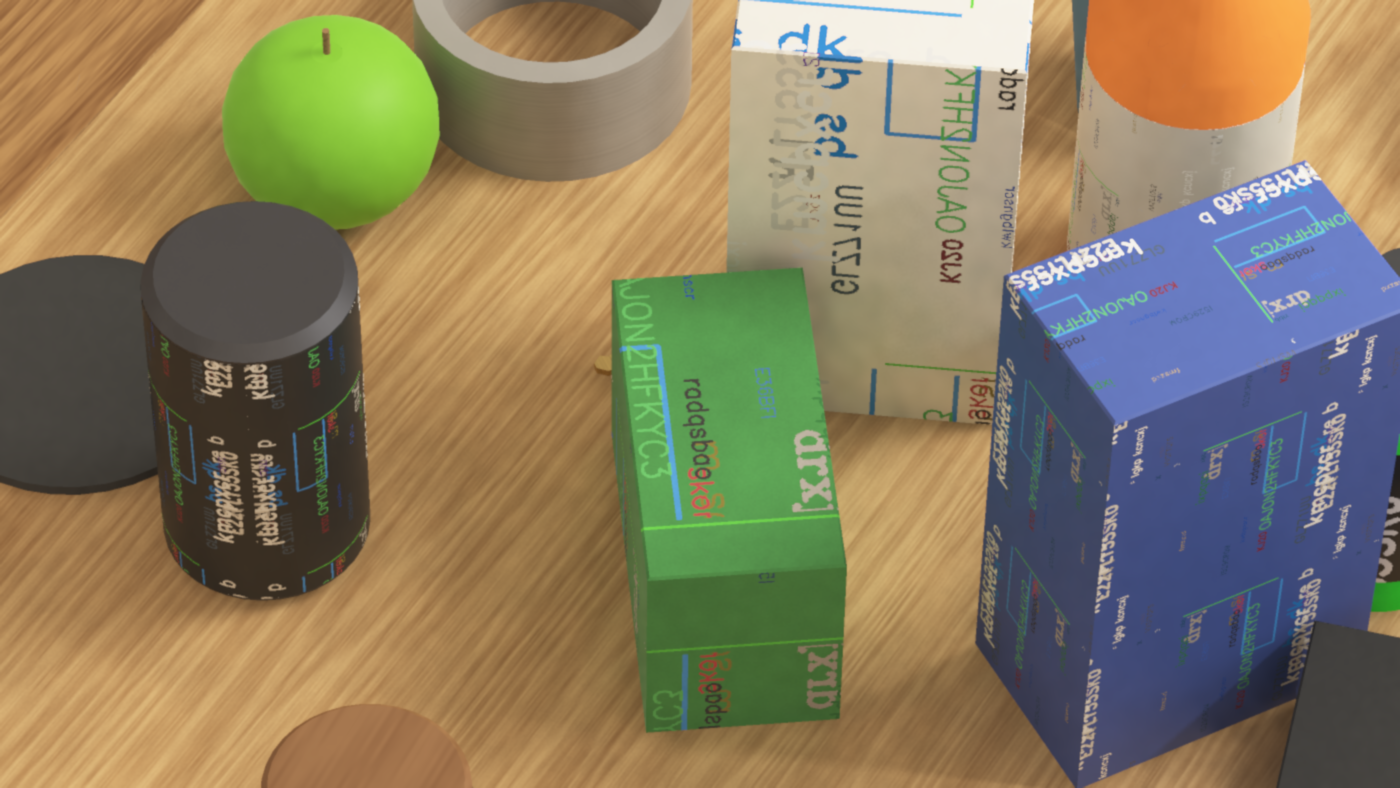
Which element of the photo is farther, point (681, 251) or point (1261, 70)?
point (681, 251)

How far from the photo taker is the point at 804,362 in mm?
1748

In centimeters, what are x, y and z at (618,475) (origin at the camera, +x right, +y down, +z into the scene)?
(-2.6, 2.6, 180.4)

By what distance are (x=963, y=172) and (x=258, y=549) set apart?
0.25m

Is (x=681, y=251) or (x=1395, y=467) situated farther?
(x=681, y=251)

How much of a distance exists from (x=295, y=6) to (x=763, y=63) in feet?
0.95

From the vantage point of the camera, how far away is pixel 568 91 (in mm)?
1868

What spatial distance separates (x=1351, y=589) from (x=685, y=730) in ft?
0.69

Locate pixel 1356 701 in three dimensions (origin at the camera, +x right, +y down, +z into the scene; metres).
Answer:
(0.199, 0.093, 1.708)

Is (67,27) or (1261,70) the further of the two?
(67,27)

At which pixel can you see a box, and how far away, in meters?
(1186, 468), 1.638 meters

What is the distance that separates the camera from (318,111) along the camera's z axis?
1.84 metres

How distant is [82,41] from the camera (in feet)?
10.41

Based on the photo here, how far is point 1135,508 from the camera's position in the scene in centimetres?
164.0

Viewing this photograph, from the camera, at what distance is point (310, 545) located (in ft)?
5.78

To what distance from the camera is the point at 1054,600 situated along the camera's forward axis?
169.6cm

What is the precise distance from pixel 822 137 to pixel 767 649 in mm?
159

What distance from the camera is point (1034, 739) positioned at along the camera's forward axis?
174.9 centimetres
